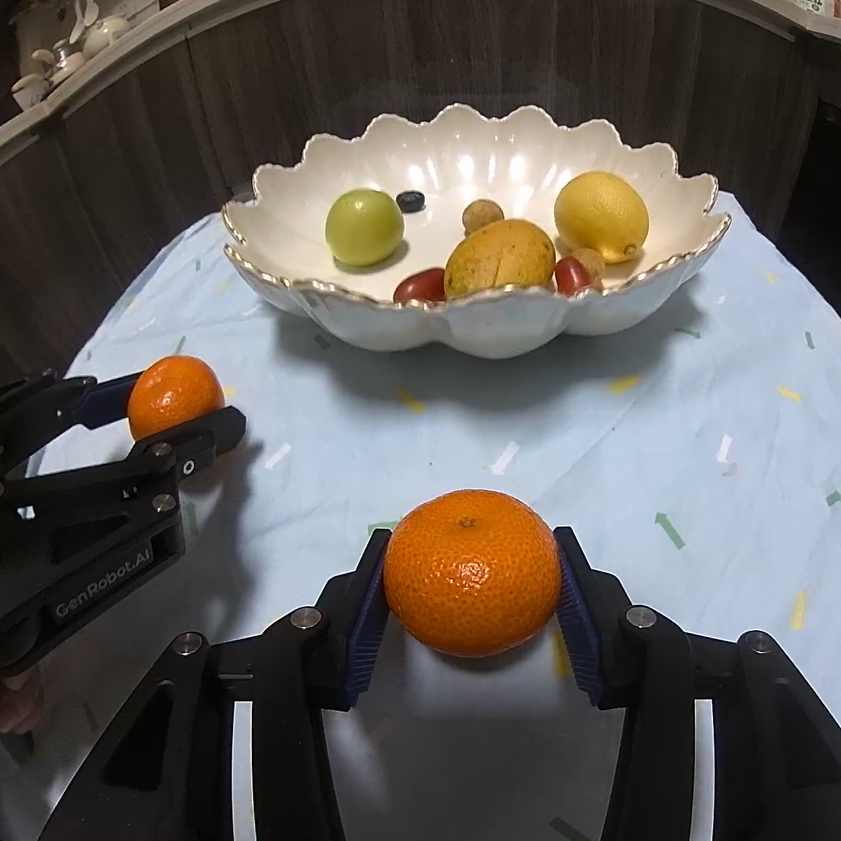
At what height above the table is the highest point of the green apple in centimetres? 4.8
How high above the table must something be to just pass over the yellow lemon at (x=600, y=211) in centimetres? 5.3
